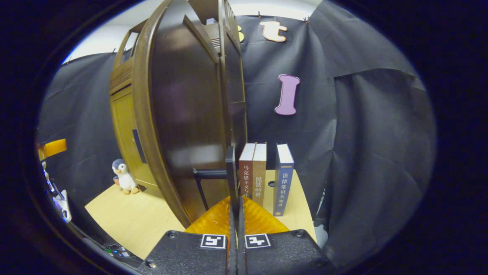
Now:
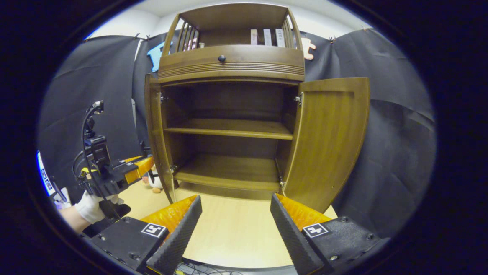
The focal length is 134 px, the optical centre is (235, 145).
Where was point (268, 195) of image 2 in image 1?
[229, 201]
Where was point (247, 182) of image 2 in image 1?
hidden
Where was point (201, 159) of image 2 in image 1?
hidden
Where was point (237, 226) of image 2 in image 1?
hidden
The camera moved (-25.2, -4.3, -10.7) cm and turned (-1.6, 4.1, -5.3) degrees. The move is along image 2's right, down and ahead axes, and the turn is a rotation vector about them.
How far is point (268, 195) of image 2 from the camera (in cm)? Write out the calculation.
In image 1: (229, 201)
Lens distortion: too large to triangulate
Depth ≈ 62.1 cm
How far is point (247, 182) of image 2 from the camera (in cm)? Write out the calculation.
In image 1: hidden, so can't triangulate
Depth ≈ 57.5 cm
